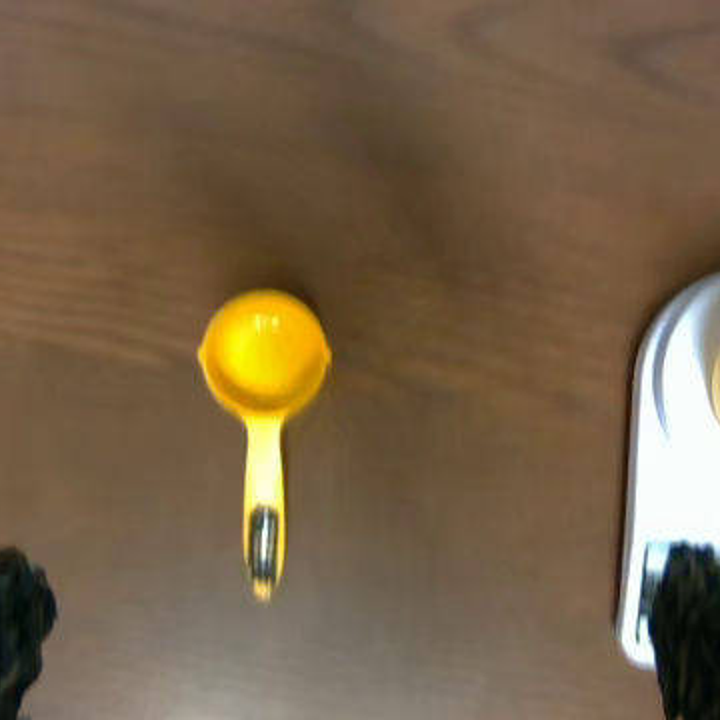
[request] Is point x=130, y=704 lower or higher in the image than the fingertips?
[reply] lower
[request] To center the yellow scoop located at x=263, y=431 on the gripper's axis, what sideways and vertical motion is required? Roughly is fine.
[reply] 5 cm left; 12 cm down
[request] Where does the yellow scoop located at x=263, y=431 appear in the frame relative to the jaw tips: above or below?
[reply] above
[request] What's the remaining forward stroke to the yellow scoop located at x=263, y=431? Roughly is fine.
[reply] roughly 23 cm
